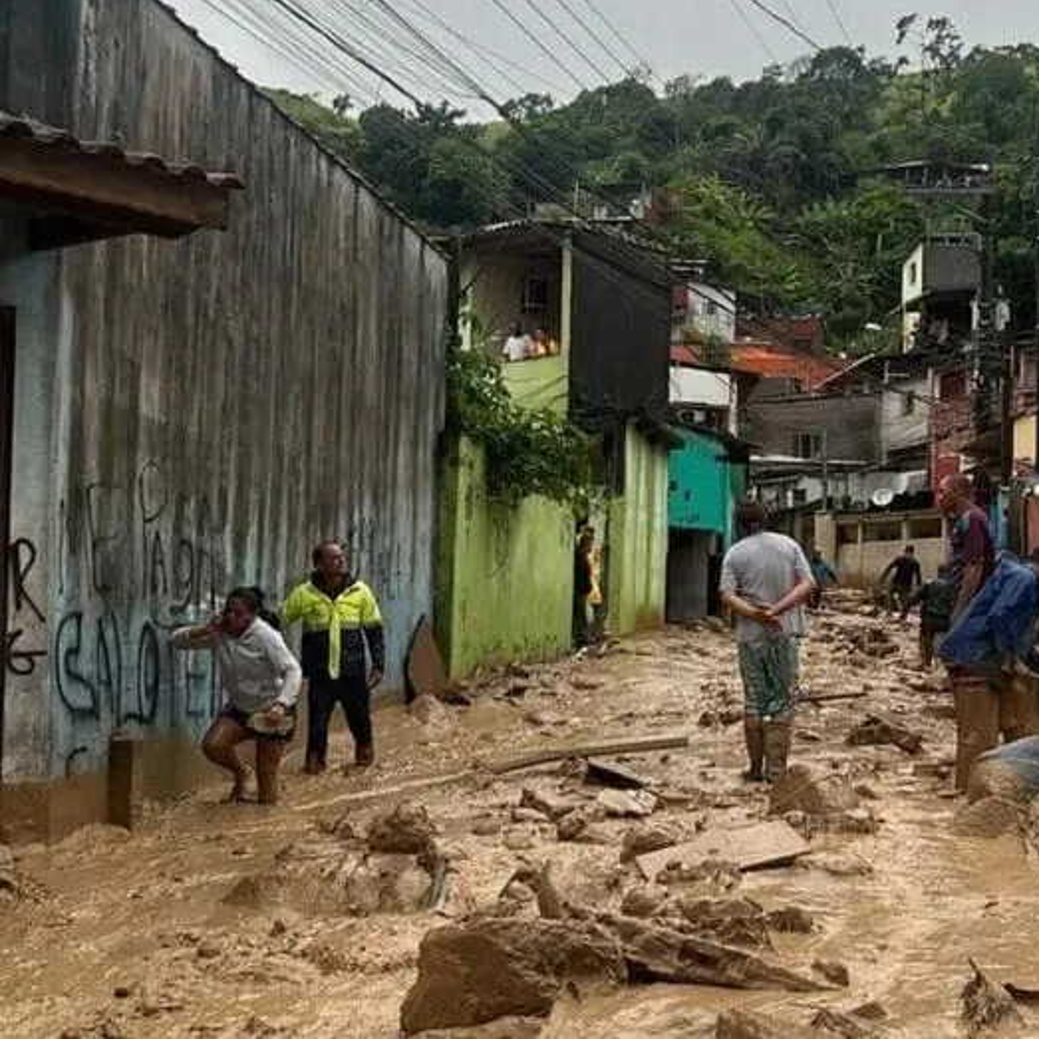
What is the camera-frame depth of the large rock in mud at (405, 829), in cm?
714.1
